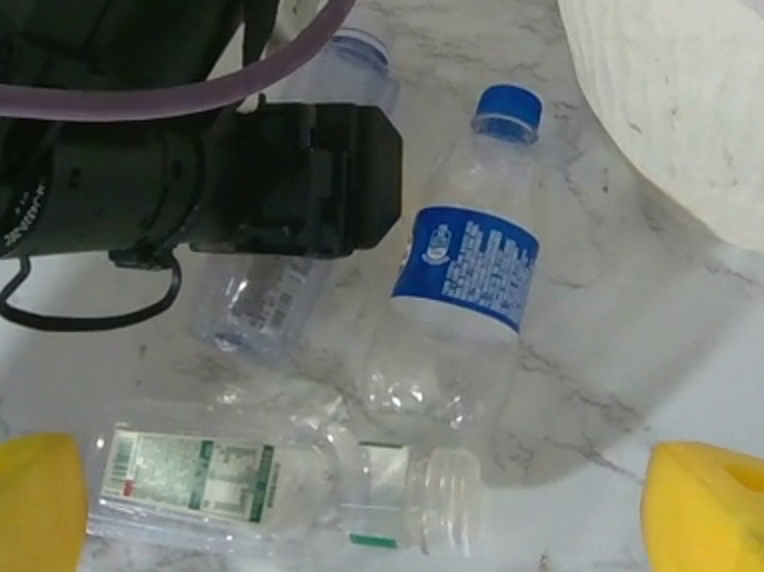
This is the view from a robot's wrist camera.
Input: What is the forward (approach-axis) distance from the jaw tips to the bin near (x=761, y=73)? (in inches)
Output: 5.2
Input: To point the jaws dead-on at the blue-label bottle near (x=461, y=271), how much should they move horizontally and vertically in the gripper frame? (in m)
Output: right 0.038 and down 0.096
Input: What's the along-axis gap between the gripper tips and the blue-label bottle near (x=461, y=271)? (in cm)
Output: 20.6
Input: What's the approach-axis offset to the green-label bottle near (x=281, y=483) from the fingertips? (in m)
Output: 0.161
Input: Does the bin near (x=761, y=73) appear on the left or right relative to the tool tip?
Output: right
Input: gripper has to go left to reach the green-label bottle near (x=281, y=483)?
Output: Yes.
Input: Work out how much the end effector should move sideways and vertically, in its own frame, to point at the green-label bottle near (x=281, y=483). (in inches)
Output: left 1.3 and down 6.5
